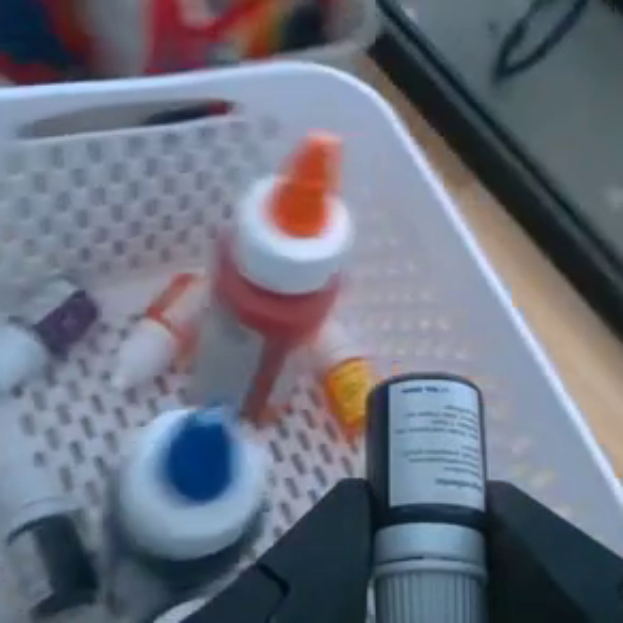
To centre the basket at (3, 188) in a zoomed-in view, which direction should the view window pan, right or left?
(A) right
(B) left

(B)

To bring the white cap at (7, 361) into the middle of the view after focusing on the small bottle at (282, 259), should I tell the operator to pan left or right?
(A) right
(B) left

(B)

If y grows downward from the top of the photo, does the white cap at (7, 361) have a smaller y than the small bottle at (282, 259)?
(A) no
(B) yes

(A)

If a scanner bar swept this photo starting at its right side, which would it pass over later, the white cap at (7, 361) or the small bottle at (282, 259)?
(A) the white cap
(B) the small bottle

(A)

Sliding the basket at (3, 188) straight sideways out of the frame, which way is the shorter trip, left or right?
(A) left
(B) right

(A)

